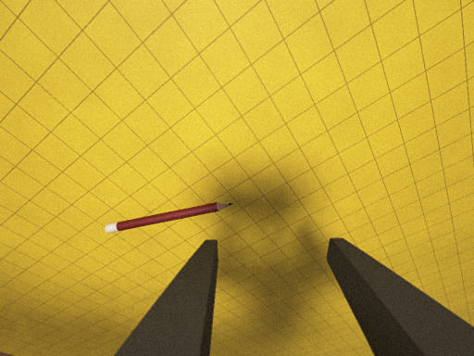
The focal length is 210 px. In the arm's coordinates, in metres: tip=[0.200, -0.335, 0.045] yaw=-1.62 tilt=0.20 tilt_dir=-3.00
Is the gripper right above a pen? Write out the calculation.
Pen: pixel (166, 217)
Where the gripper would land: (258, 186)
Gap right in the picture ≈ -0.068 m
Gap up in the picture ≈ -0.020 m
Picture right, in the arm's axes = (cos(yaw), sin(yaw)) = (cos(-1.62), sin(-1.62)) = (-0.049, -0.999)
Picture up, in the arm's axes = (-sin(yaw), cos(yaw)) = (0.999, -0.049)
Move = gap right × picture right + gap up × picture up = -0.068 × (-0.049, -0.999) + (-0.020) × (0.999, -0.049) = (-0.017, 0.069) m
Goal = tip + move = (0.200, -0.335) + (-0.017, 0.069) = (0.183, -0.266) m
Distance to move = √((-0.017)² + 0.069²) = 0.071 m
Lined up (within 0.02 m)? 0.071 ≥ 0.02, so no
